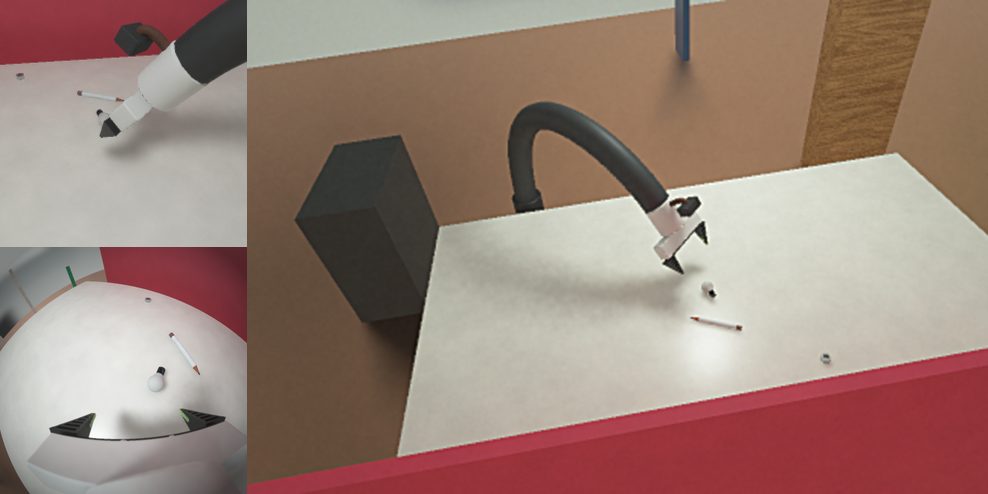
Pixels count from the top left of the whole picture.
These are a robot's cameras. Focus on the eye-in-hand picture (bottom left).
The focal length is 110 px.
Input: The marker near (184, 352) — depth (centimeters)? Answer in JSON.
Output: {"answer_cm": 21.0}
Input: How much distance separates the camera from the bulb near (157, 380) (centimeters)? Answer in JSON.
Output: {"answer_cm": 17.0}
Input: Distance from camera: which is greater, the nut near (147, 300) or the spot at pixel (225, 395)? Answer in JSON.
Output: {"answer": "nut near (147, 300)"}
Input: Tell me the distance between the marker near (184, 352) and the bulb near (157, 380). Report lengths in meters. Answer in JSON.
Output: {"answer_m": 0.100}
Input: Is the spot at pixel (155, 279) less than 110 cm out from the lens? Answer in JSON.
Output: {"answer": true}
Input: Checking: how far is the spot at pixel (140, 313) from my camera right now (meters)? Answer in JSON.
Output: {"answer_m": 0.299}
